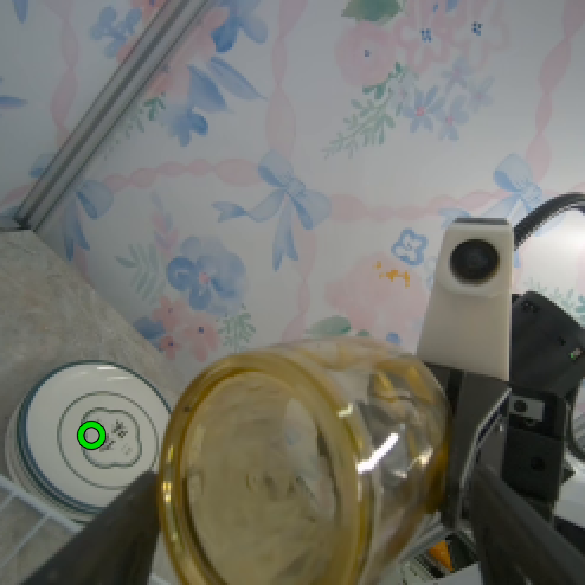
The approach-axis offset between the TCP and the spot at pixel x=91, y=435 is 21 cm.
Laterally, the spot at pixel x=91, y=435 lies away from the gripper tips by 25 cm left.
